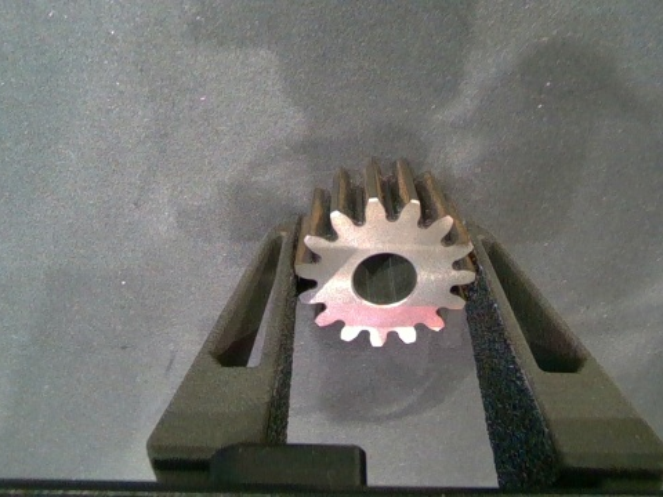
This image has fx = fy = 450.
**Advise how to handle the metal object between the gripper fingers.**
Grip it firmly and evenly from opposite sides, and avoid dropping it or knocking its teeth.

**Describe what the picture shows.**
A silvery metal gear with a round hole through its centre sits between two dark gripper fingers above a plain grey surface.

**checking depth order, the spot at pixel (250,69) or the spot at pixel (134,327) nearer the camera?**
the spot at pixel (250,69)

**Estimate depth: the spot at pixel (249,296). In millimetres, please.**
96 millimetres

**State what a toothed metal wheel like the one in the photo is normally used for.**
It is normally used to transmit rotation and torque by meshing with other toothed parts in a machine.

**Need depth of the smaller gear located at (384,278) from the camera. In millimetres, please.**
114 millimetres

